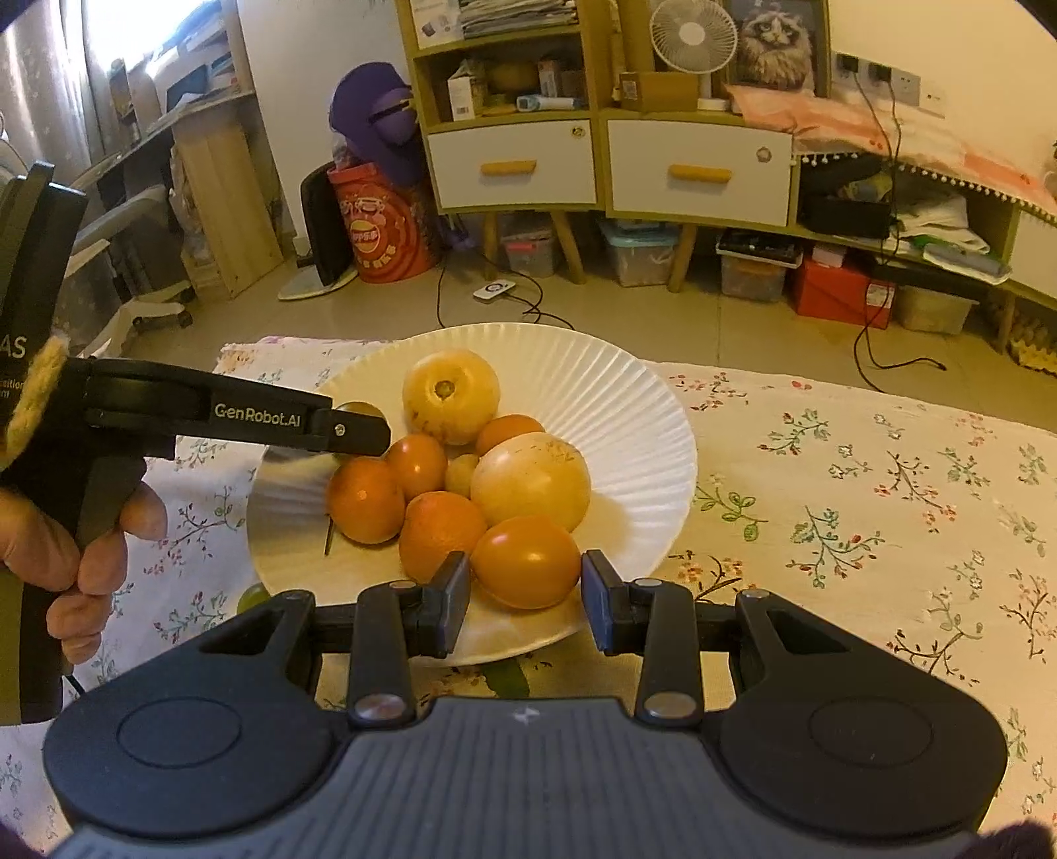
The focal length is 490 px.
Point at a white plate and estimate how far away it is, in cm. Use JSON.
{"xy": [592, 395], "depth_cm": 25.5}
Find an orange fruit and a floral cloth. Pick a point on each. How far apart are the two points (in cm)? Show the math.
Orange fruit: pixel (442, 523), depth ≈ 17.8 cm
Floral cloth: pixel (904, 520), depth ≈ 19.3 cm
Offset in the image plane ≈ 22.4 cm
Depth offset = 19.3 - 17.8 = 1.5 cm
Straight-line distance = √(offset in the image plane² + depth offset²) = √(22.4² + 1.5²) = 22.5 cm
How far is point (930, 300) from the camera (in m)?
0.761
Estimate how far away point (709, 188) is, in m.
0.804
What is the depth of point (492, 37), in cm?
71.0
